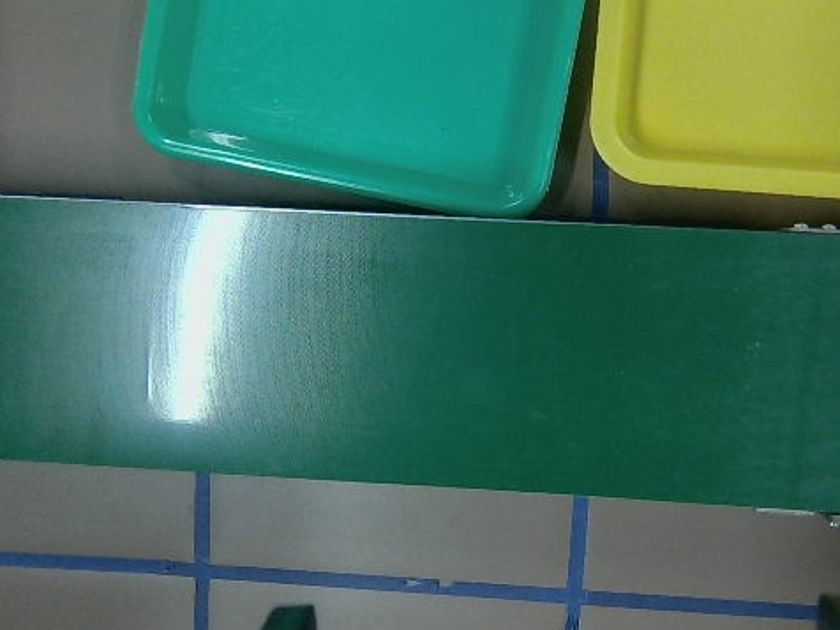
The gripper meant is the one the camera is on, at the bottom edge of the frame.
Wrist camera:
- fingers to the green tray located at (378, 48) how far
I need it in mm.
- Straight-line range from the fingertips to the green tray located at (378, 48): 417 millimetres.
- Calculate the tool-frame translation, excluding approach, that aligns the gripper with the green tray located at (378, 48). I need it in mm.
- Aligning the claw with the green tray located at (378, 48) in gripper coordinates takes 88 millimetres to the left and 186 millimetres up.
